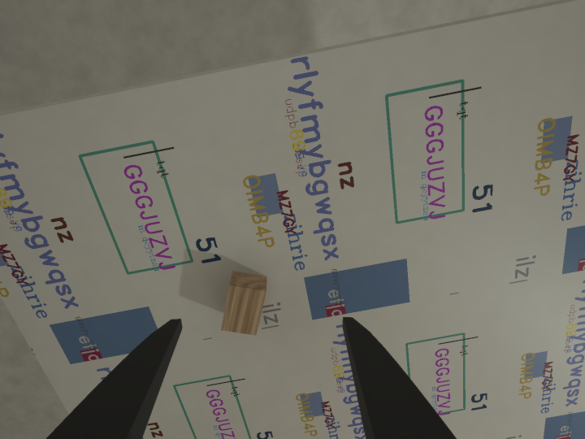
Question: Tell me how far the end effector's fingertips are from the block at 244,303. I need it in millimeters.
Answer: 113 millimeters

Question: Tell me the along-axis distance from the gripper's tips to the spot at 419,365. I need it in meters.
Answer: 0.117 meters

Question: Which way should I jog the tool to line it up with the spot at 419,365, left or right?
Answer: Right

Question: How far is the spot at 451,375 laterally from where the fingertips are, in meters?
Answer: Right 0.161 meters

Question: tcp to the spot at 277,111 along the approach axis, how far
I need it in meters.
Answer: 0.119 meters

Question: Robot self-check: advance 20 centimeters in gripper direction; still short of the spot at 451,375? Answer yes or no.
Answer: No

